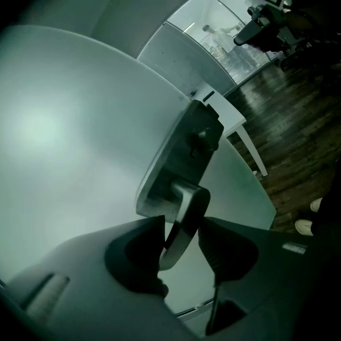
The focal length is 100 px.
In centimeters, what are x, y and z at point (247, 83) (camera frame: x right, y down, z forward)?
(176.3, -209.7, 149.6)

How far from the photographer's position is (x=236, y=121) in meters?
0.427

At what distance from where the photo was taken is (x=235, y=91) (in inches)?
69.67

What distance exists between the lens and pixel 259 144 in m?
0.932

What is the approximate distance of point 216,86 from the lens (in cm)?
190.3

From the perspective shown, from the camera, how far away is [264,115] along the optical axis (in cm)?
95.0

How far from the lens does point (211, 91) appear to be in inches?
35.36

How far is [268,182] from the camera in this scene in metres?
0.706

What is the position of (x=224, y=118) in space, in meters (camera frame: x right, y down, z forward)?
(0.329, -0.330, 0.529)

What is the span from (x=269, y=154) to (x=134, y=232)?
51.97 inches

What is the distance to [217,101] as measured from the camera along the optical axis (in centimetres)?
68.8

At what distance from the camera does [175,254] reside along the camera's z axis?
81mm

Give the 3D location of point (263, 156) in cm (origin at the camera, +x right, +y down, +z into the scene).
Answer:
(102.6, -15.8, 83.7)
